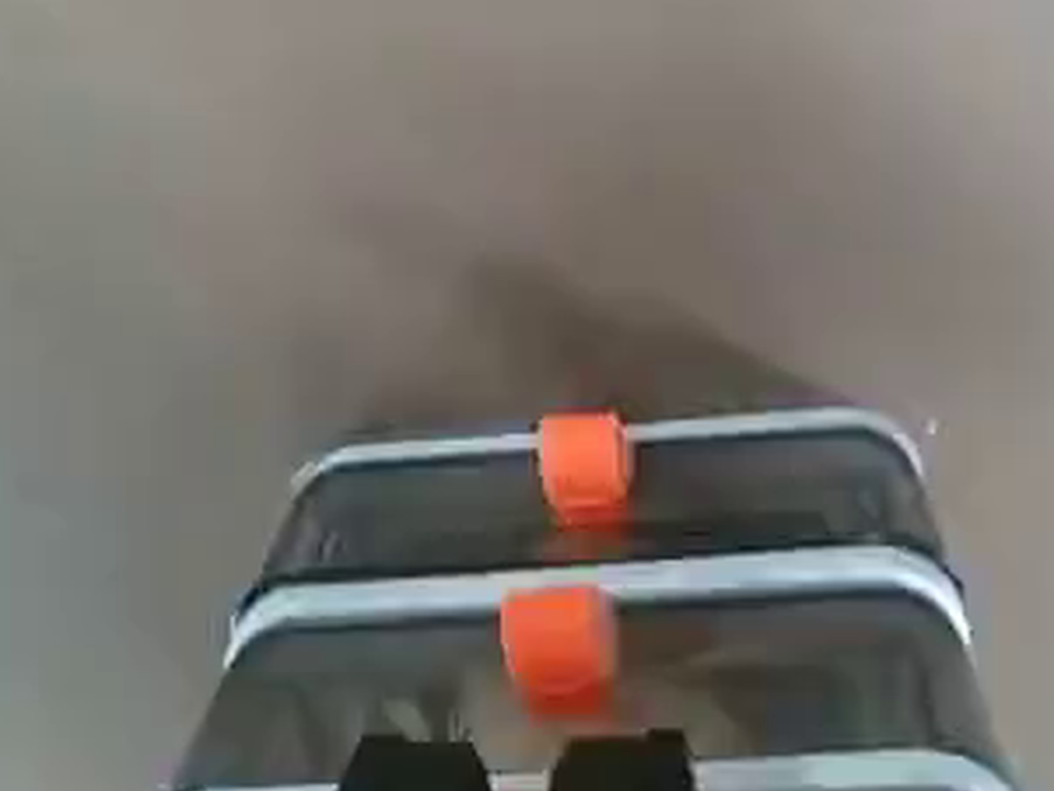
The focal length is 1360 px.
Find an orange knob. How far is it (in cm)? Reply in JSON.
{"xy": [558, 638], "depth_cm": 20.5}
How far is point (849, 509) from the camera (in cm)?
24.2
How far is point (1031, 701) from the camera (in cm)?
30.7
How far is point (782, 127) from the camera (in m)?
0.25
